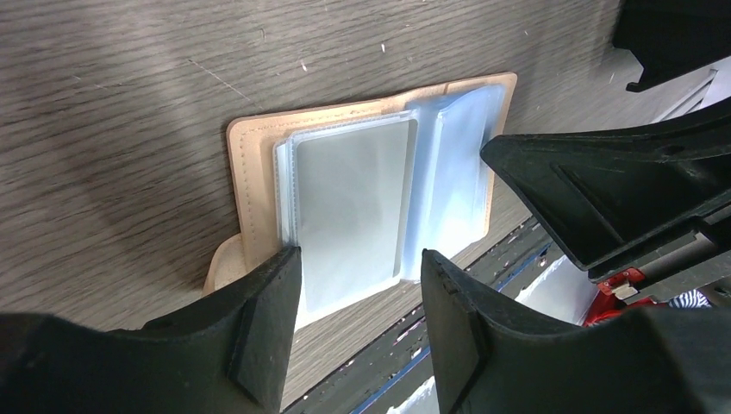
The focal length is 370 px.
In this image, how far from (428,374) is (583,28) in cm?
28.1

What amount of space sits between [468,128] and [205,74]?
12.5cm

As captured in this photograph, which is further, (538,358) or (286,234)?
(286,234)

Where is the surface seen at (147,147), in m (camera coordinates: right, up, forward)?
(-0.060, 0.017, 0.102)

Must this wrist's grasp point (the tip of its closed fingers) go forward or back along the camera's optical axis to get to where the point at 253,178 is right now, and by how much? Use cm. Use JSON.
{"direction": "back", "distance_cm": 2.3}

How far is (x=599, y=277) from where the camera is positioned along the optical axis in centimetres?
17.7

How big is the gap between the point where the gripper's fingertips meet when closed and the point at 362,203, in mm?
24

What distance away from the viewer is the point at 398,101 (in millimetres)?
151

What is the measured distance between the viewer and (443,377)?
10.5 cm

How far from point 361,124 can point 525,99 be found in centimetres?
13.1

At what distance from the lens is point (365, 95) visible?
143 millimetres

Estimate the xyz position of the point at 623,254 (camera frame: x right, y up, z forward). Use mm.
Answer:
(120, -21, 172)

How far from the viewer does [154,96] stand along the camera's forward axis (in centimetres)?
9.8

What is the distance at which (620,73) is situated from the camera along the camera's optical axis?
0.301m

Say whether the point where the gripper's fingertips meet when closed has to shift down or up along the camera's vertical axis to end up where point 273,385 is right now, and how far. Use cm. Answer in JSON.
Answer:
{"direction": "down", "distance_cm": 3.2}

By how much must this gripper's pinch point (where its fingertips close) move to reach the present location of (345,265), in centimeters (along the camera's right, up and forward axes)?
(-0.7, -0.8, 2.3)

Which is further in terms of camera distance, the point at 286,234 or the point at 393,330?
the point at 393,330

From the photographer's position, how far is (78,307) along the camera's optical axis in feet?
0.359

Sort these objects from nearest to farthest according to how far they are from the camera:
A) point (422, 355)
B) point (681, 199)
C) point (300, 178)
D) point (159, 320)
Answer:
1. point (159, 320)
2. point (300, 178)
3. point (681, 199)
4. point (422, 355)

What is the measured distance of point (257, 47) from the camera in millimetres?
109

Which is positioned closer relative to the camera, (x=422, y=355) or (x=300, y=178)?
(x=300, y=178)

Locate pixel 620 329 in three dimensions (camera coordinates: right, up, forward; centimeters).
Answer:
(2.6, -1.2, 3.8)

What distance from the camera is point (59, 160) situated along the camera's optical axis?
9.1 centimetres

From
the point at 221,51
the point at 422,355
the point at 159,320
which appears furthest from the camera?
the point at 422,355

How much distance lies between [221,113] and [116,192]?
3.6 centimetres

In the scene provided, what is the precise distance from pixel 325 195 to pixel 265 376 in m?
0.072

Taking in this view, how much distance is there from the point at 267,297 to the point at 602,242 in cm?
16.4
